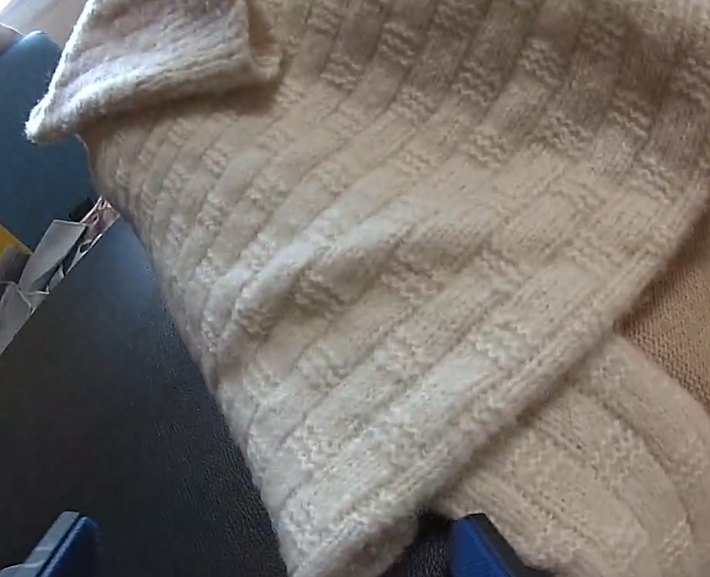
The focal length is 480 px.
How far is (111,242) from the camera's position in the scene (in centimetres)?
50.9

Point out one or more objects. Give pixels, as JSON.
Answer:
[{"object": "cream knitted sweater", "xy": [431, 207]}]

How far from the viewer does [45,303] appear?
0.515 metres

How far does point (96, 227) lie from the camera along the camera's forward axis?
2.580 ft

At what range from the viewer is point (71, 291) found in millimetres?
487

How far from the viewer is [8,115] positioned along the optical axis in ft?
2.690

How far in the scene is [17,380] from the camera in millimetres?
423

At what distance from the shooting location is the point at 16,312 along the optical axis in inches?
29.29

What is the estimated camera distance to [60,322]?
1.472 ft
